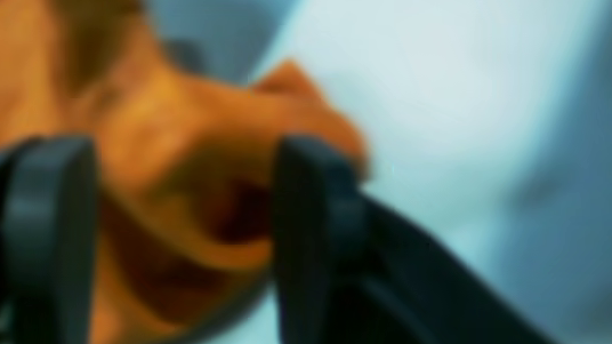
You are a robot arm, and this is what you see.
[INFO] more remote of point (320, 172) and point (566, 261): point (566, 261)
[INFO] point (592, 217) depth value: 22.0 centimeters
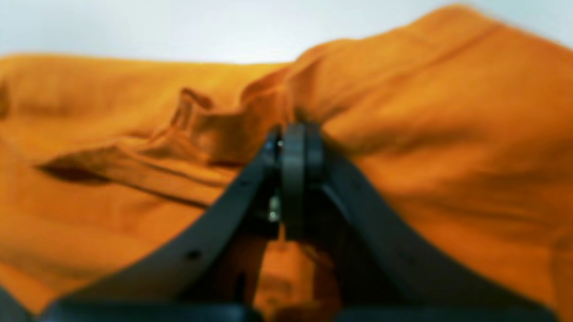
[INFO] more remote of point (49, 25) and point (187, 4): point (49, 25)
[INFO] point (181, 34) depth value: 15.8 centimeters
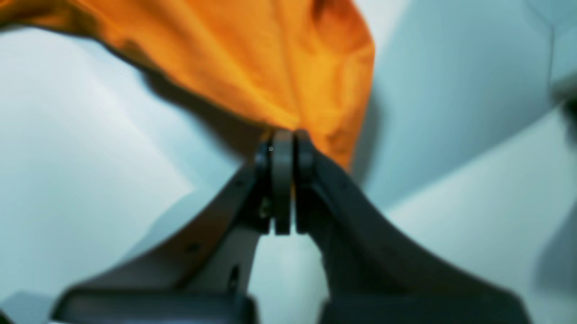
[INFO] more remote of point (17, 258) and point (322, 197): point (17, 258)
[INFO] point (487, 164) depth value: 22.2 centimeters
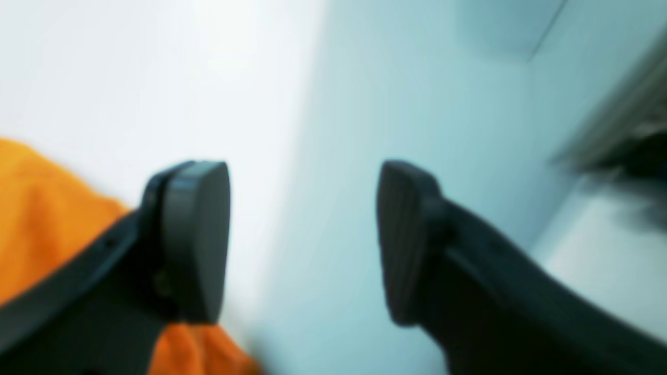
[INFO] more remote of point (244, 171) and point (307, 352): point (244, 171)
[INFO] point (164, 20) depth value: 33.2 centimeters
